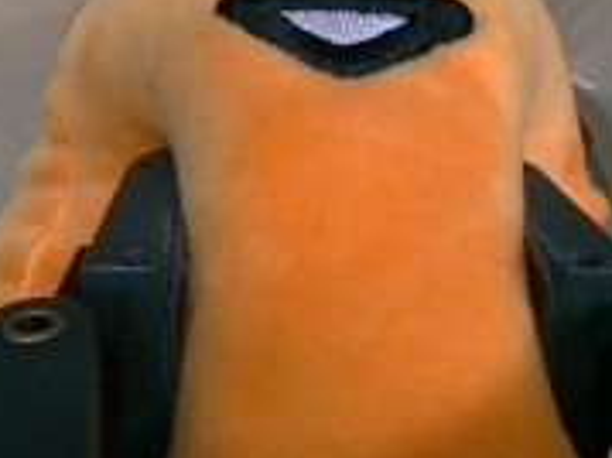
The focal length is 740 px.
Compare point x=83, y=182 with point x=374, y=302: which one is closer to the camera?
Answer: Point x=374, y=302.
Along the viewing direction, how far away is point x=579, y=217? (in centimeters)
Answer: 9.0 centimetres.
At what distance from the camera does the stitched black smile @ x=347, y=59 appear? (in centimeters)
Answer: 8.7 centimetres.
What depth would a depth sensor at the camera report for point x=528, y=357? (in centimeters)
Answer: 7.7 centimetres.
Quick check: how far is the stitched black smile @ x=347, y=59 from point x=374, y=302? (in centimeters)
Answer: 3.0 centimetres.
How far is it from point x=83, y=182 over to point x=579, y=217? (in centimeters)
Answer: 7.5 centimetres.
